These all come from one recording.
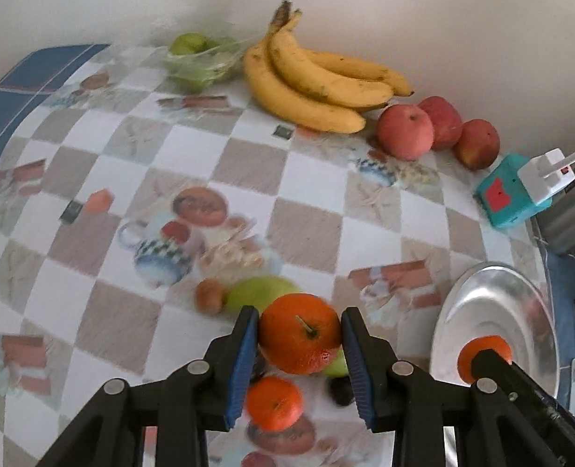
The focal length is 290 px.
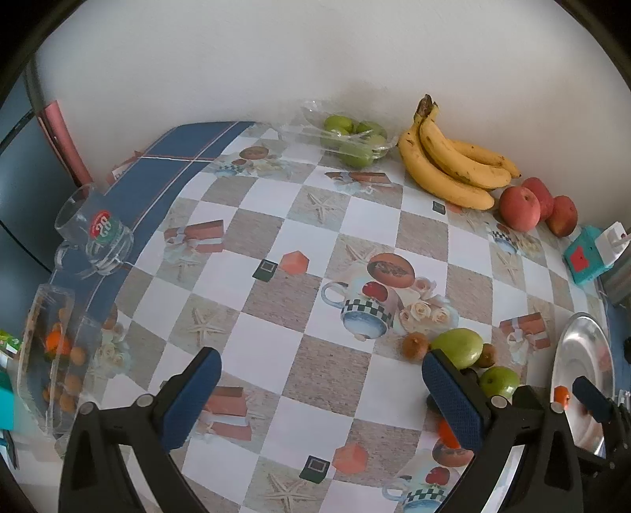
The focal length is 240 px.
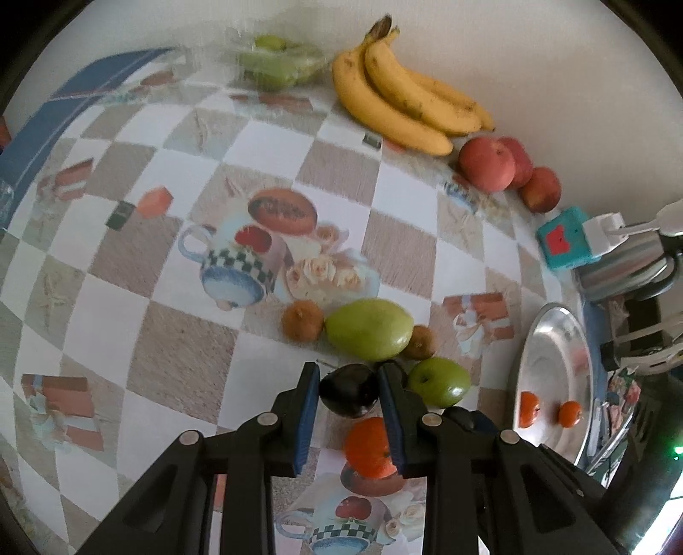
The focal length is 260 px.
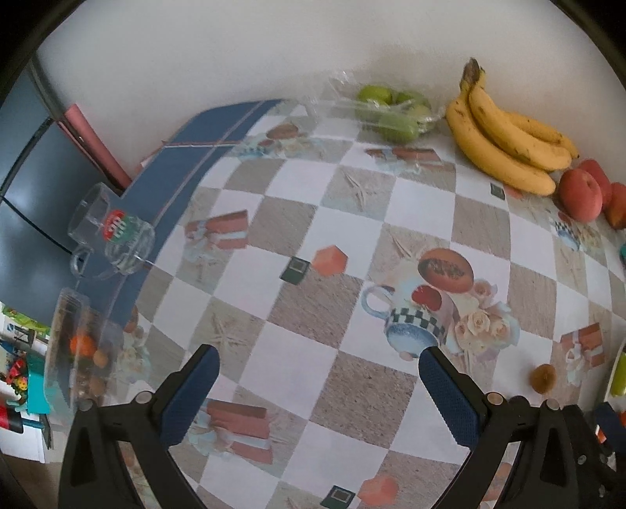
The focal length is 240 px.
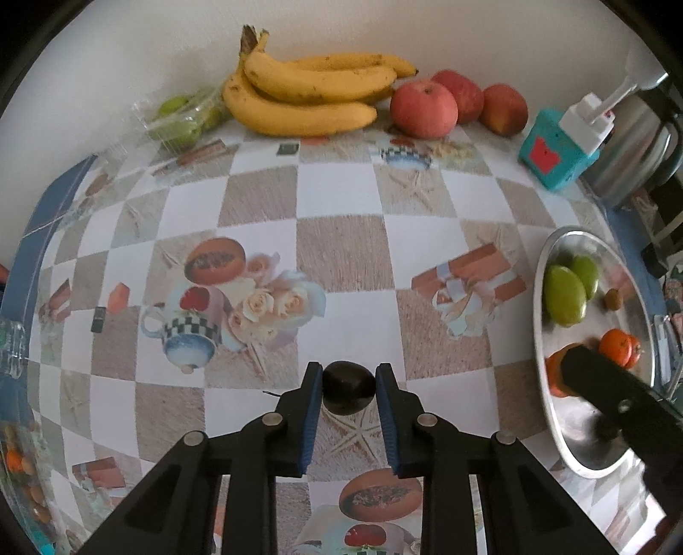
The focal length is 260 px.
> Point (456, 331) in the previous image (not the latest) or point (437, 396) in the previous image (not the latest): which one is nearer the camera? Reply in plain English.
Point (437, 396) in the previous image (not the latest) is nearer the lens.
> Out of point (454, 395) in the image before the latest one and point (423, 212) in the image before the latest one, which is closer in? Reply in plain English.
I'd say point (454, 395) in the image before the latest one.
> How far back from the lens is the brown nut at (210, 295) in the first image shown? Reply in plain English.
The depth is 19.8 cm.
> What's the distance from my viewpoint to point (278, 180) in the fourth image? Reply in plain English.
About 26.1 cm.
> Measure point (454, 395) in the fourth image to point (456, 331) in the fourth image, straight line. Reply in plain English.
Approximately 11.2 cm.
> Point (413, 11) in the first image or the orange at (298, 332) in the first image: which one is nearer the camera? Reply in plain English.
It looks like the orange at (298, 332) in the first image is nearer.
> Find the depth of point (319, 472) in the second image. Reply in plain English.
About 15.8 cm.
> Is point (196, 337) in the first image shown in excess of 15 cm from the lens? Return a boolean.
true
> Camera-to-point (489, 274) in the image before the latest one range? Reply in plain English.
Roughly 17.6 cm.
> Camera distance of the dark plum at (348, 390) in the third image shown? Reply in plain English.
It's roughly 11.2 cm from the lens.
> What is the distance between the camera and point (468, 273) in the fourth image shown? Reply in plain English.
Roughly 18.2 cm from the viewpoint.
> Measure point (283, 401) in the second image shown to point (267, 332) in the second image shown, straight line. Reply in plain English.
roughly 6.7 cm
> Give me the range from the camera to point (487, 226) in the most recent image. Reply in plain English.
Approximately 19.9 cm.
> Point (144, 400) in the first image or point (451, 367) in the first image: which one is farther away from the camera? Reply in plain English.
Point (451, 367) in the first image sits farther back.
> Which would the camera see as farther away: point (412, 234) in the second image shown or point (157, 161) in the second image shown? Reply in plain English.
Point (157, 161) in the second image shown sits farther back.
